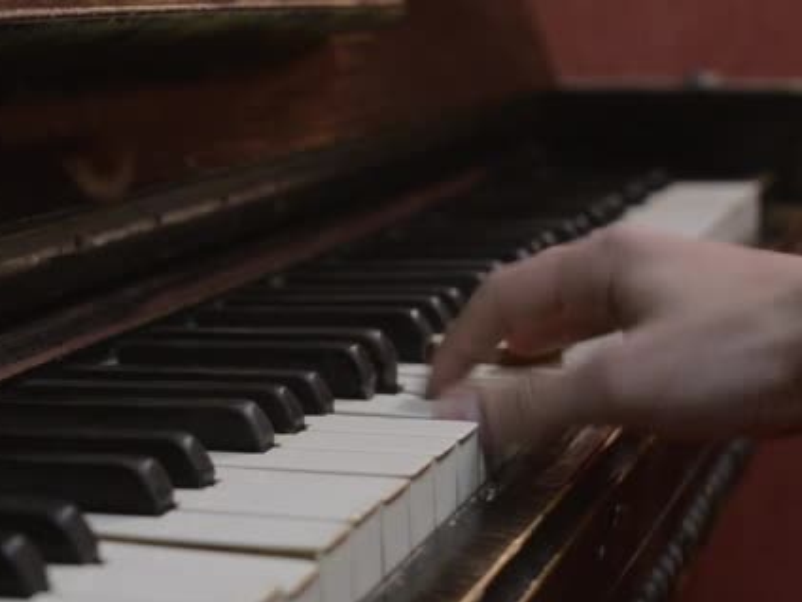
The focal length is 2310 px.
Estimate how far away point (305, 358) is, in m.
0.64
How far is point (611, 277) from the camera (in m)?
0.61
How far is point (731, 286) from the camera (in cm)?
58.0
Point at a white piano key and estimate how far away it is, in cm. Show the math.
Location: (250, 540)
Edges: (86, 515), (352, 565)
Size in the image = sqrt((352 - 86)^2 + (565 - 515)^2) = 271 px
Real size ≈ 5.8 cm
Distance from the camera = focal length * real size / size in the image = 2310 * 5.8 / 271 = 49.4 cm
